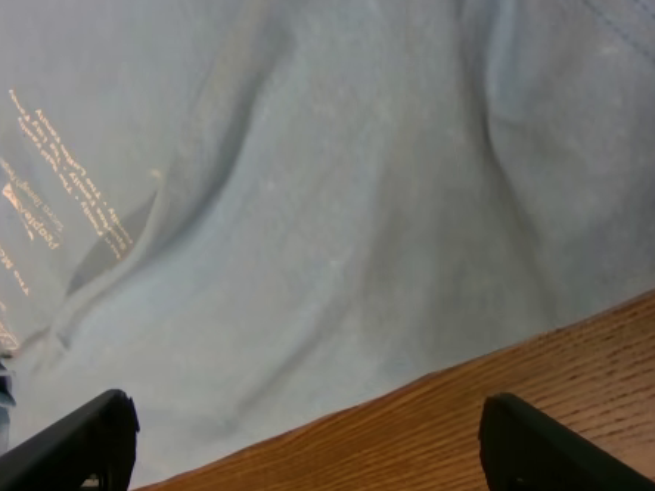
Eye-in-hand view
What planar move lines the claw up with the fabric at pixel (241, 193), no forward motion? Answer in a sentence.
The horizontal and vertical correction to target the fabric at pixel (241, 193) is 2.8 cm left and 0.6 cm up.
